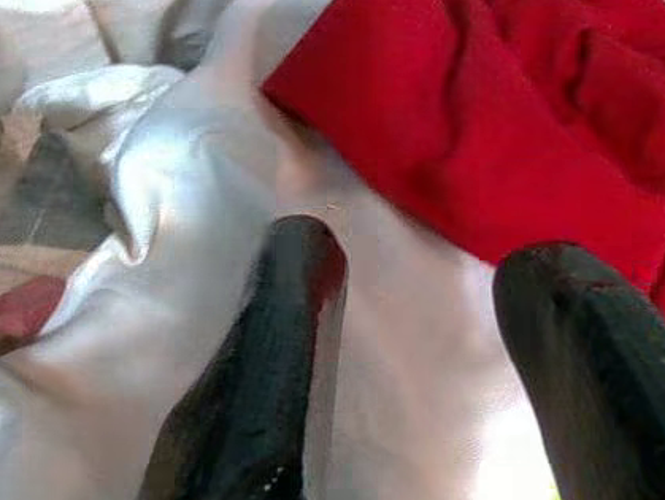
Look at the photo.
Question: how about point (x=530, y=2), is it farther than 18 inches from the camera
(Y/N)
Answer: N.

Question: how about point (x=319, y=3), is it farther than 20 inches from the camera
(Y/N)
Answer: N.

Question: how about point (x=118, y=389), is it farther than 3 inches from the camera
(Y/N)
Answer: Y.

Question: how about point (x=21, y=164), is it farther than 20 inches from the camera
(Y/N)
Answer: N.

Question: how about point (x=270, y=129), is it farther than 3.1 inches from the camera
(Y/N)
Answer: Y.

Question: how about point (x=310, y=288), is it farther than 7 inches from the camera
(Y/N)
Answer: N.

